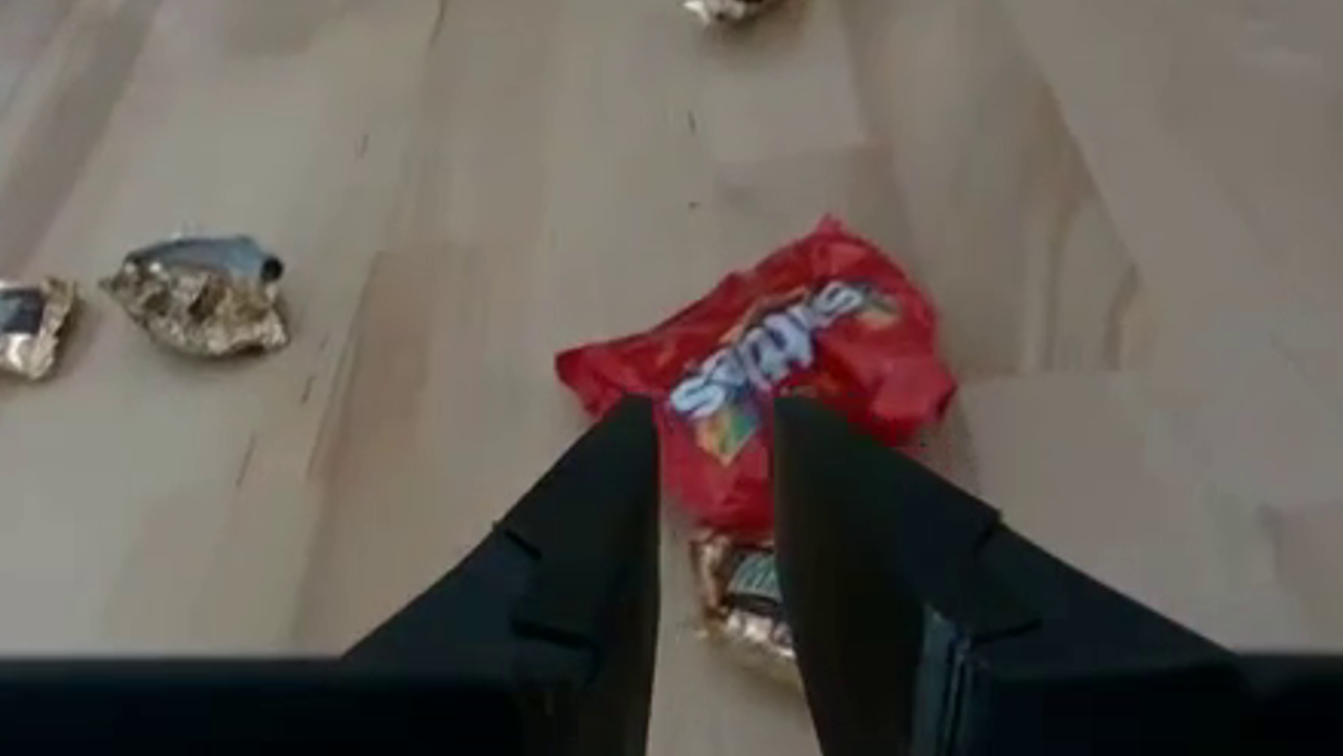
To move the gold candy at [191, 283] onto the spot of the red candy packet at [809, 325] by the shortest path, which way does it go in the image, left or right?
right
Looking from the camera, on which side of the red candy packet at [809, 325] would you find the gold candy at [191, 283], left or right?
left
